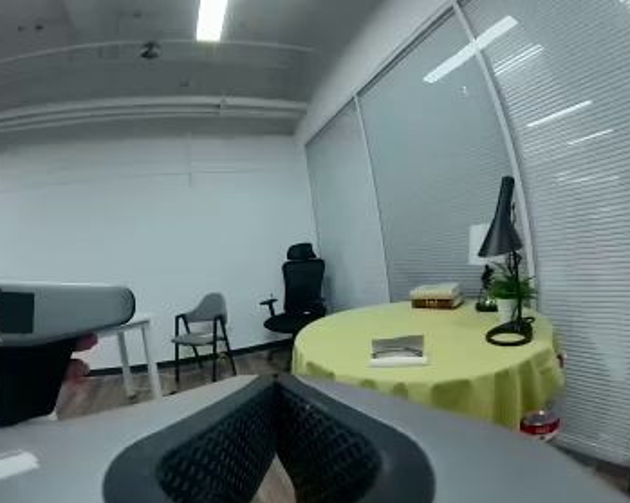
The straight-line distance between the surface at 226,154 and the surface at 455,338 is 9.7 feet.
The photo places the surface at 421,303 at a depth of 4.5 feet.
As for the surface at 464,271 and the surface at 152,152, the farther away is the surface at 152,152.
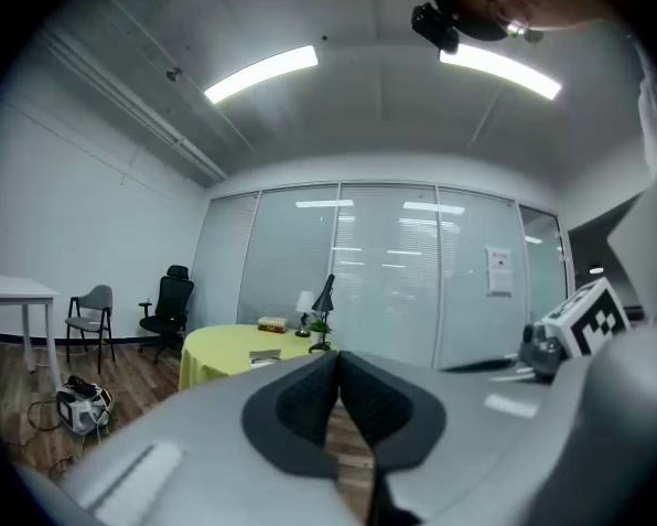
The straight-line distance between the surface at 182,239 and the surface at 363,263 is 8.8 feet.
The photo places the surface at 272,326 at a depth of 4.3 feet.
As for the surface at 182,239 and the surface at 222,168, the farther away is the surface at 222,168.
